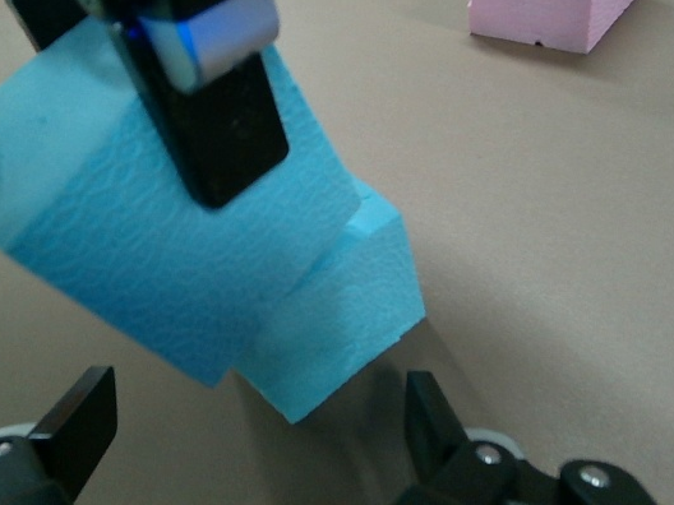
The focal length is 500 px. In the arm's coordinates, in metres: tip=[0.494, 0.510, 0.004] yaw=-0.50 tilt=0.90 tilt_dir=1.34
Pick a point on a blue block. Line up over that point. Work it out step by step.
Blue block: pixel (58, 166)
Where the gripper would land: (265, 380)
Gap right in the image ≈ 0.001 m
Gap up in the image ≈ -0.003 m
Image right, in the arm's axes = (cos(yaw), sin(yaw)) = (cos(-0.50), sin(-0.50)) = (0.878, -0.479)
Image up, in the arm's axes = (-sin(yaw), cos(yaw)) = (0.479, 0.878)
Move = gap right * image right + gap up * image up = 0.001 * (0.878, -0.479) + (-0.003) * (0.479, 0.878) = (-0.001, -0.003) m
Goal = tip + move = (0.494, 0.510) + (-0.001, -0.003) = (0.493, 0.507) m
Distance to move = sqrt((-0.001)^2 + (-0.003)^2) = 0.003 m
Lined up to begin with (within 0.02 m)? 0.003 < 0.02, so yes
